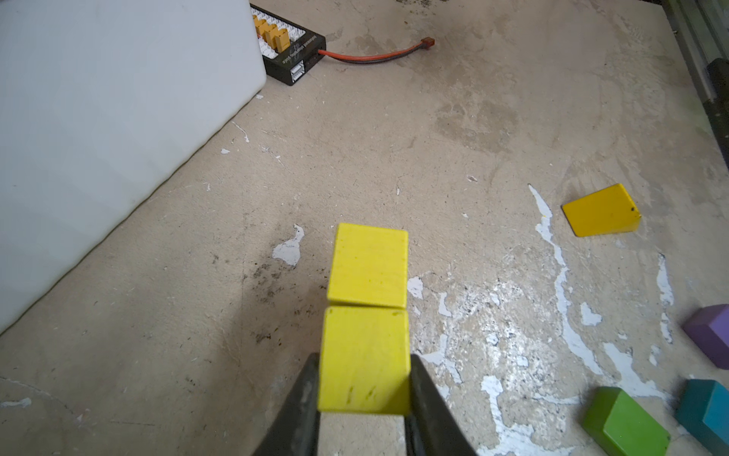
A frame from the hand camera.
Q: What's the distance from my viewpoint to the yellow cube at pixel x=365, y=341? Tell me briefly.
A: The depth is 8.6 cm.
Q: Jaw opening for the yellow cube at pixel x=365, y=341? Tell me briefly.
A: My estimate is 2.9 cm.
